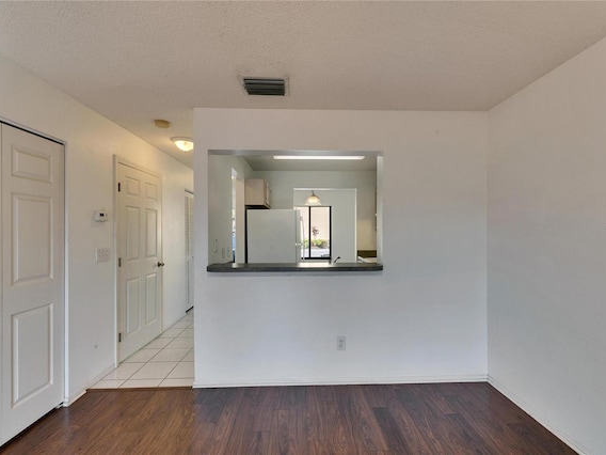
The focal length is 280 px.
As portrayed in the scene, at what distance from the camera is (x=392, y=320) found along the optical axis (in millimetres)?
2313

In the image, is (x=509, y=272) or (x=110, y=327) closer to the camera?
(x=509, y=272)

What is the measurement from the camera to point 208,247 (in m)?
2.28

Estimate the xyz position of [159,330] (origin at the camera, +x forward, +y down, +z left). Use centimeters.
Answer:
(339, 127, 176)

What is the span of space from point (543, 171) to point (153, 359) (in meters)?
3.65

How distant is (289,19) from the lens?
1310 mm

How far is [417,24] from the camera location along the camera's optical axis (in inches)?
52.4

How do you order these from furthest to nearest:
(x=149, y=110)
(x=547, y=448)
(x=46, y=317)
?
1. (x=149, y=110)
2. (x=46, y=317)
3. (x=547, y=448)

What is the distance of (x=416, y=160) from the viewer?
2.33 m

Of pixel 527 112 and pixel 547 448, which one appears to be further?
pixel 527 112

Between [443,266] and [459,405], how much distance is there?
102cm

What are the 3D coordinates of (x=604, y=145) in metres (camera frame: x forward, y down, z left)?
(1.45, -0.43, -1.59)

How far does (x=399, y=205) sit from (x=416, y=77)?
0.95 metres

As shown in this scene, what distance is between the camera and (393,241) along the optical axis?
2.32 m

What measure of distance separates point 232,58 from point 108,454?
94.5 inches

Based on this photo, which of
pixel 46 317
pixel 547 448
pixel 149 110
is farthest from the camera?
pixel 149 110

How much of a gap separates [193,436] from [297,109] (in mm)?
2428

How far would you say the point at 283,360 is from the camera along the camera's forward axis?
228 centimetres

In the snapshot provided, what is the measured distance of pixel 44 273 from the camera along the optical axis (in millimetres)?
1904

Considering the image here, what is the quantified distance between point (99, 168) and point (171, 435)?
2.15m

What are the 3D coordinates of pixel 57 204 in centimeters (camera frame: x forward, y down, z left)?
(201, -17, 178)

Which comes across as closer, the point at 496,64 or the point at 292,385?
the point at 496,64

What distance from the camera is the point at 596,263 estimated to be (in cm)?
148
